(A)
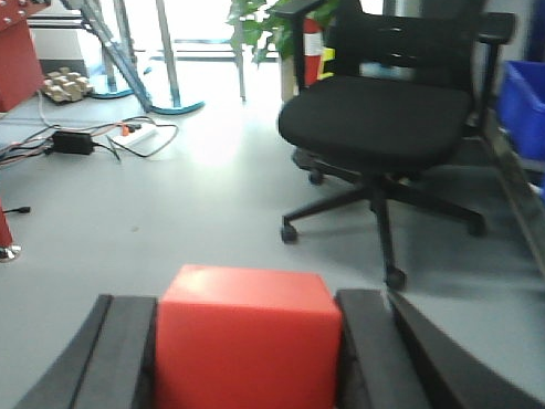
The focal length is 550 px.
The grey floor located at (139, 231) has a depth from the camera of 1.83 meters.
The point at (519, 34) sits 1.77 meters from the camera.
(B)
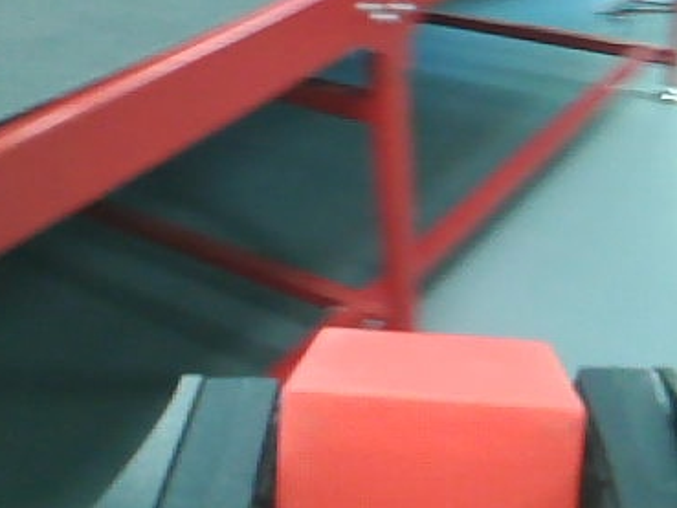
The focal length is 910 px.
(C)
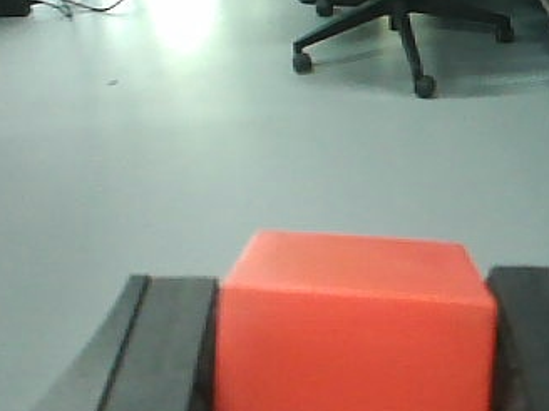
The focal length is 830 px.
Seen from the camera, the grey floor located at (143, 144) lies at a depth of 2.05 meters.
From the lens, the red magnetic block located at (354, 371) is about 0.09 meters away.
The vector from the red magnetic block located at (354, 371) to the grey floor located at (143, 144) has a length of 1.99 meters.
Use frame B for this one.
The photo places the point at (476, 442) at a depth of 0.11 meters.
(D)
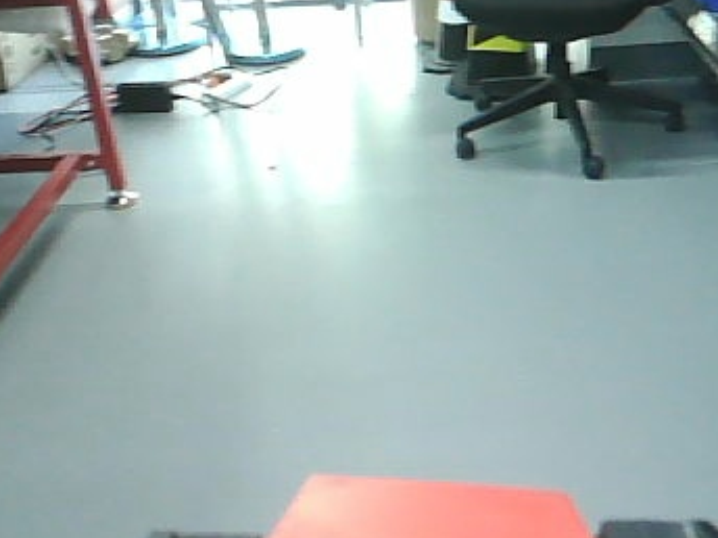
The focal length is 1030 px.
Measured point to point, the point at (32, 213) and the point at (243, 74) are 1.31 meters apart.
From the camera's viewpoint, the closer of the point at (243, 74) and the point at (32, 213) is the point at (32, 213).
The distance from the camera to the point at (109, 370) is 2.04 meters.
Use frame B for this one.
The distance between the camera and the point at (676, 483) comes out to 0.09 meters.
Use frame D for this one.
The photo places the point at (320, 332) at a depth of 2.08 meters.
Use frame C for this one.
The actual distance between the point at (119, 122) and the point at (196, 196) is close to 0.42 meters.
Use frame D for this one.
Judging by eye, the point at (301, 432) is 1.80 meters from the camera.
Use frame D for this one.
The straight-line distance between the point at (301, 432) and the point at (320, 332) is 0.32 meters.
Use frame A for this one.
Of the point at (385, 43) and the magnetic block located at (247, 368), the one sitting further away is the point at (385, 43).
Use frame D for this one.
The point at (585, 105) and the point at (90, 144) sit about 1.49 meters from each other.
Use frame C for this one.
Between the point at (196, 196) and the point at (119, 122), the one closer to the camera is the point at (196, 196).
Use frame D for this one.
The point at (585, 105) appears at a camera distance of 3.08 meters.
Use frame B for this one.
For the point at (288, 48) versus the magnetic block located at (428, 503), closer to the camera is the magnetic block located at (428, 503).
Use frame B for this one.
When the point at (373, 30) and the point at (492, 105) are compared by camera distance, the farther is the point at (492, 105).
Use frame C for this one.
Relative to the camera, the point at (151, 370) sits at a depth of 0.09 meters.
